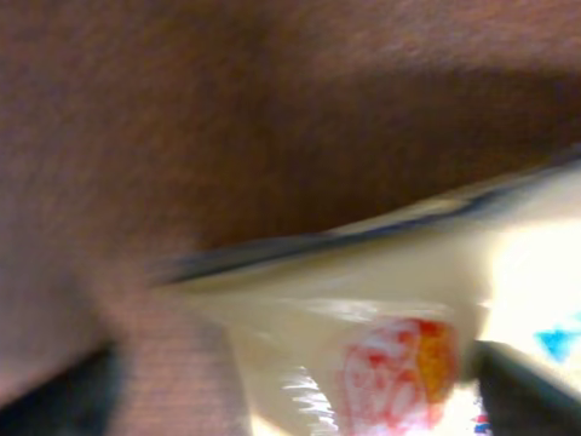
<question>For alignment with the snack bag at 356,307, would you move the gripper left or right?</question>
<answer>Right.</answer>
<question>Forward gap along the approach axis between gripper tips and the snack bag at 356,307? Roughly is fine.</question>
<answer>5 mm.</answer>
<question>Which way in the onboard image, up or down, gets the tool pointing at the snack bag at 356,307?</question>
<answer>Up.</answer>
